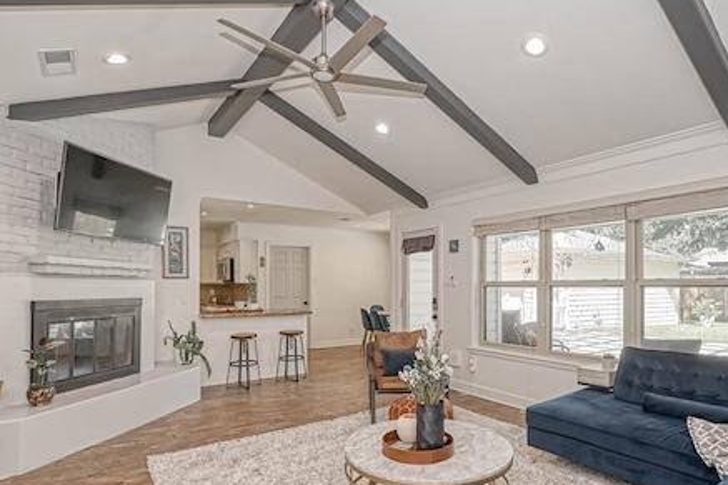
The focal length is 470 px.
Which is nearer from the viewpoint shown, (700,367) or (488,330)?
(700,367)

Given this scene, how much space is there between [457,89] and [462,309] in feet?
9.05

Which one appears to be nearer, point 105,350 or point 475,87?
point 475,87

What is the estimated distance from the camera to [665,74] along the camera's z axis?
10.4 feet

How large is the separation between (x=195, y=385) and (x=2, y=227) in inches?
94.3

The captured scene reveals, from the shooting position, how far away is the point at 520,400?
483 centimetres

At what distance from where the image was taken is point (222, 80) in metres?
4.83

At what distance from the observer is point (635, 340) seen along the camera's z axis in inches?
157

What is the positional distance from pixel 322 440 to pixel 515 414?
2.06 m

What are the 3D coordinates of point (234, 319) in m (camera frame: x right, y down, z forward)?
(-1.71, 1.05, 6.39)

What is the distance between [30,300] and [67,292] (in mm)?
335

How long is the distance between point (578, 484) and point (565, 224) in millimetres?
2555

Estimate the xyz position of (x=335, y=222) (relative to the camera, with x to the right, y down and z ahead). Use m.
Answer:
(-0.50, -0.34, 9.12)

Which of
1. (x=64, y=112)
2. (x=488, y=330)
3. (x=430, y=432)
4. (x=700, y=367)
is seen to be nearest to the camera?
(x=430, y=432)

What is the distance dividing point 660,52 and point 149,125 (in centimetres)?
513

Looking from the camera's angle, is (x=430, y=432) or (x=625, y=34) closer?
(x=430, y=432)

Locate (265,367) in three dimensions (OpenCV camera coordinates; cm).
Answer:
(-135, 176, 657)

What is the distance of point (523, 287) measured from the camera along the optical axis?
5.16 m

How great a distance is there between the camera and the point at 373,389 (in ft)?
14.0

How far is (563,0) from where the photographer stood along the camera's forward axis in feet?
9.64

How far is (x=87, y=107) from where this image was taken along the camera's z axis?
4425 mm

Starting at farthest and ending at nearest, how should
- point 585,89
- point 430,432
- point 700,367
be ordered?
point 585,89 > point 700,367 > point 430,432

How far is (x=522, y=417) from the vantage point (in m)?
4.44
